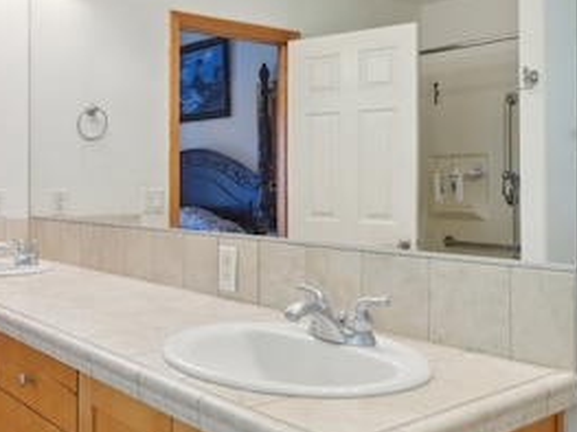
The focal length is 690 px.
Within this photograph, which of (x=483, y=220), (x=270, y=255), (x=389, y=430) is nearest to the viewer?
(x=389, y=430)

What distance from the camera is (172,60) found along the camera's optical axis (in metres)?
2.14

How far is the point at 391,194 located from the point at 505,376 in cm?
48

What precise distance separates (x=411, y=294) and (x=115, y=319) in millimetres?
652

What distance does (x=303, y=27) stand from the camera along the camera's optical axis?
1734mm

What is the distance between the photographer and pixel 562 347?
122 centimetres

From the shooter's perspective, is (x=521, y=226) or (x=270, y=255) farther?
(x=270, y=255)

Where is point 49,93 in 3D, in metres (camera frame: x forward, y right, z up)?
(2.62, -0.95, 0.49)

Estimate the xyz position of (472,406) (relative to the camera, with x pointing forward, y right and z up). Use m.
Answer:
(1.02, 0.26, -0.27)

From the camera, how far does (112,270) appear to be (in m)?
2.28

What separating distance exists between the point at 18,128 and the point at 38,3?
512 mm

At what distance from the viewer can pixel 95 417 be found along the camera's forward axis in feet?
4.15

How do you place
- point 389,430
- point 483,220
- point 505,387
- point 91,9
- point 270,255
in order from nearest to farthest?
1. point 389,430
2. point 505,387
3. point 483,220
4. point 270,255
5. point 91,9

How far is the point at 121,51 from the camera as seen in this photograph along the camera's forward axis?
233 cm

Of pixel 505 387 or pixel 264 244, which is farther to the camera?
pixel 264 244

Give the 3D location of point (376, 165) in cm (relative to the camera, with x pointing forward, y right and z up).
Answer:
(157, 19, 12)

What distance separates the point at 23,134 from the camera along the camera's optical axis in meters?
2.71

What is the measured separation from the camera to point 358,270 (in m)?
1.52

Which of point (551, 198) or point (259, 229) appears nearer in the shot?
point (551, 198)

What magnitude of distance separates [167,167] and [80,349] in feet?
3.10

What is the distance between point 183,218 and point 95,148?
23.6 inches

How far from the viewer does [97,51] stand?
242 cm

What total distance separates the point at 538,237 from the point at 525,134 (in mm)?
187
